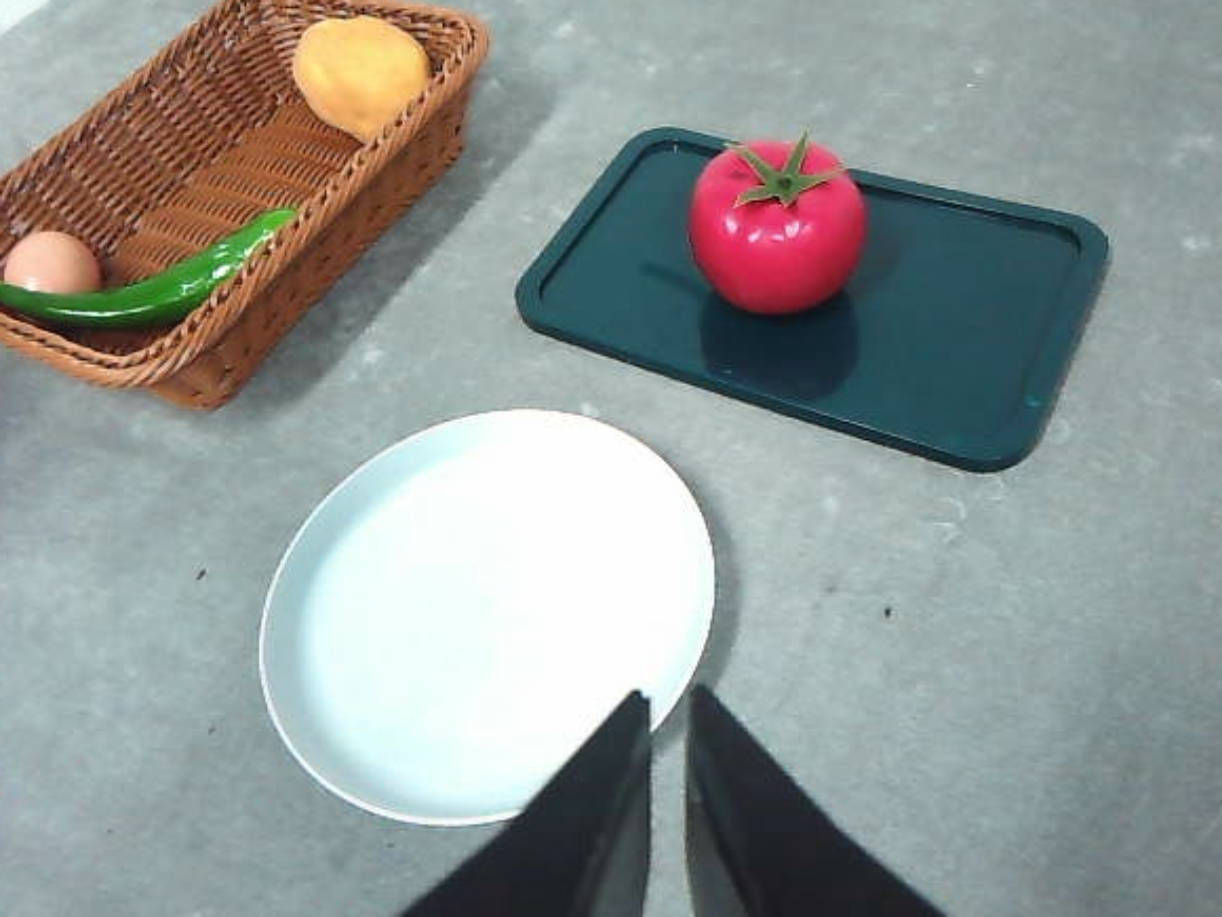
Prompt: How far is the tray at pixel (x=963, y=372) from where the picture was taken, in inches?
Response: 17.1

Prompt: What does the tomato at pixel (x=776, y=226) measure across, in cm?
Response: 8.2

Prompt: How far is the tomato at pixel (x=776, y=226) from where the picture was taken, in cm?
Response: 42.3

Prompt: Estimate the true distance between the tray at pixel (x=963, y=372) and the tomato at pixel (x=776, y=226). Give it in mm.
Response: 108

